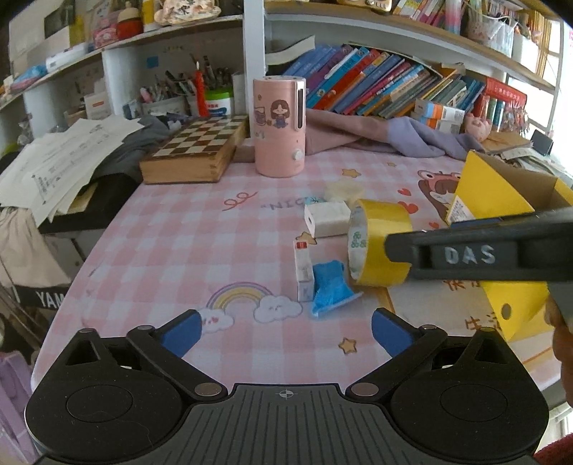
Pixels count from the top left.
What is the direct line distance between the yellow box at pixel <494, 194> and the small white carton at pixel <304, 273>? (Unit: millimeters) The distance separating the yellow box at pixel <494, 194> and the small white carton at pixel <304, 273> is roughly 240mm.
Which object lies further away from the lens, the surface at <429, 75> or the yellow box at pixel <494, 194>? Comparing the surface at <429, 75> with the yellow box at pixel <494, 194>, the object at greater depth is the surface at <429, 75>.
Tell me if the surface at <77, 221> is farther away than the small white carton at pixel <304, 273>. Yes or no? yes
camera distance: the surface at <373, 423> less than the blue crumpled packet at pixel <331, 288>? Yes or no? yes
